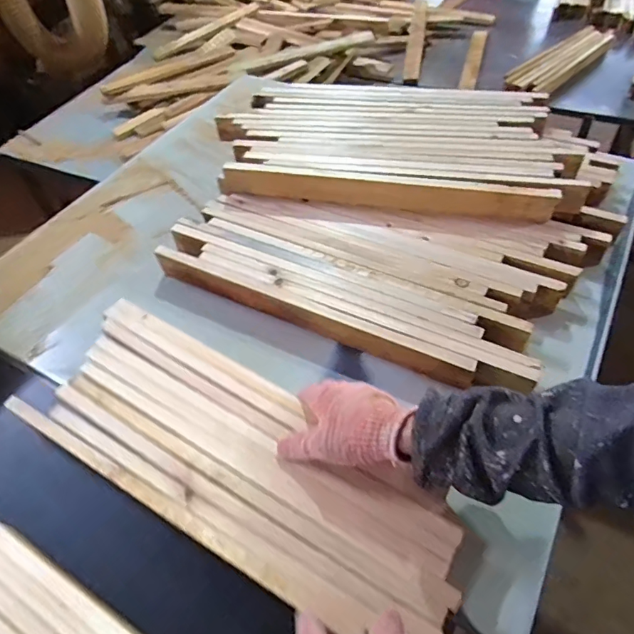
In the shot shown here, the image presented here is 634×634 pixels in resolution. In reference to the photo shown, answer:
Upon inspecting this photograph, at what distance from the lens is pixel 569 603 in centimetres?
128.0

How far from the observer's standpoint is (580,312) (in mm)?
666

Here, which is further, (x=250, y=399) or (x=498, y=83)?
(x=498, y=83)

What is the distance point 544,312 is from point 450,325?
0.151m

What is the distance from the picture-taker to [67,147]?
1.502 metres

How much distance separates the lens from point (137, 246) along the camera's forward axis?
80.3 centimetres

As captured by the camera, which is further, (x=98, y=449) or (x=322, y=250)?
(x=322, y=250)

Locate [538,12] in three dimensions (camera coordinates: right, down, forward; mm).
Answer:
(935, -1283, 2000)

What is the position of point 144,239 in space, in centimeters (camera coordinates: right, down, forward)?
(-29.4, -13.2, 81.2)

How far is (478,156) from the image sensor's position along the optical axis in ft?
2.403

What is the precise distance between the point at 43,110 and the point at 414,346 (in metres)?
2.426

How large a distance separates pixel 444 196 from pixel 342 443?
0.427 meters

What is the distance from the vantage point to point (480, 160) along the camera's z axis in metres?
0.726

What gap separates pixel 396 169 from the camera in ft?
2.425

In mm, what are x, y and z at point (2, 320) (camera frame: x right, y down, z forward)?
(-482, 6, 727)

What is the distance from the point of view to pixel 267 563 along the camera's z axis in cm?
45.6

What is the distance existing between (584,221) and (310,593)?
0.643 meters

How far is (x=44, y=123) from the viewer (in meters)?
1.549

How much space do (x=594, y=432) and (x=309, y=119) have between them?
0.681 m

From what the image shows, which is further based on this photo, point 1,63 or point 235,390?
point 1,63

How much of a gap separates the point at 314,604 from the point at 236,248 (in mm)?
476

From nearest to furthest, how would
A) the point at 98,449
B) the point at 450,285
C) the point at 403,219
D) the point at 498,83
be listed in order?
the point at 98,449, the point at 450,285, the point at 403,219, the point at 498,83

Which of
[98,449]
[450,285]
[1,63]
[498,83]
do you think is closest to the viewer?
[98,449]
